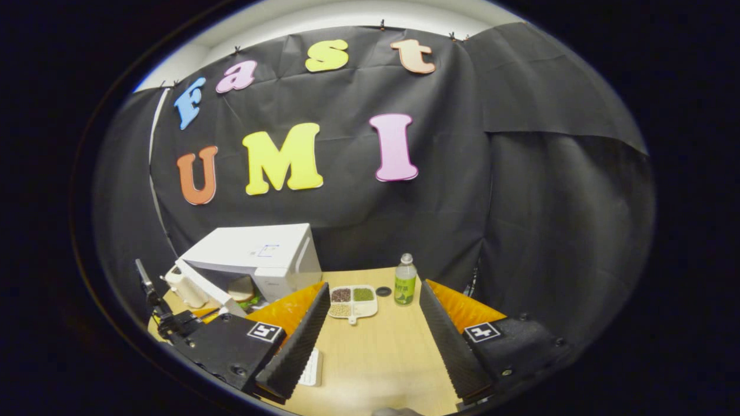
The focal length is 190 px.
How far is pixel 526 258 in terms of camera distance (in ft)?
1.71

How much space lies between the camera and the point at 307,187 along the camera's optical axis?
74.1cm

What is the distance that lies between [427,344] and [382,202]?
609 millimetres

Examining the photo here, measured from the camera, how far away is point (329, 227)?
0.79 metres

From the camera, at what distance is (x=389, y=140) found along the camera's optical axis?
706mm

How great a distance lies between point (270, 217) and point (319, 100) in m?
0.61

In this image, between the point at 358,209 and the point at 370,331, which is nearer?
the point at 370,331

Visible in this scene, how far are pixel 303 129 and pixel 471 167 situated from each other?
739 millimetres

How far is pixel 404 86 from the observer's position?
2.123 feet

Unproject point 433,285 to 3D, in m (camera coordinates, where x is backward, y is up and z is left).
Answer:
(-0.129, -0.068, -0.049)

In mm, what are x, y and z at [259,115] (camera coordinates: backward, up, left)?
(-624, 466, 484)

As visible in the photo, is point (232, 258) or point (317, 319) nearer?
point (317, 319)

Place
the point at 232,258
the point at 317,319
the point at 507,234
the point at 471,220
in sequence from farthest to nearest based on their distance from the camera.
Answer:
1. the point at 471,220
2. the point at 507,234
3. the point at 232,258
4. the point at 317,319

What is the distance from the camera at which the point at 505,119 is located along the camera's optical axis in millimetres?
544

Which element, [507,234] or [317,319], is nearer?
[317,319]

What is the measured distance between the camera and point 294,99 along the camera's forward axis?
63.7 cm

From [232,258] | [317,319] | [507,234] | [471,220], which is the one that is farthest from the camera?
[471,220]

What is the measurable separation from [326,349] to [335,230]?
544 mm

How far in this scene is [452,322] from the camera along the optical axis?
7.8 centimetres

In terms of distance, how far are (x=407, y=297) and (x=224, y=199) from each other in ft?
2.87

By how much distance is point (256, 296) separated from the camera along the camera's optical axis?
1.542 feet

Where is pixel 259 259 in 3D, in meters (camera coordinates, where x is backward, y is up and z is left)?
(-0.395, -0.143, 0.276)

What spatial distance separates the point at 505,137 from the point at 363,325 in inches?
36.56
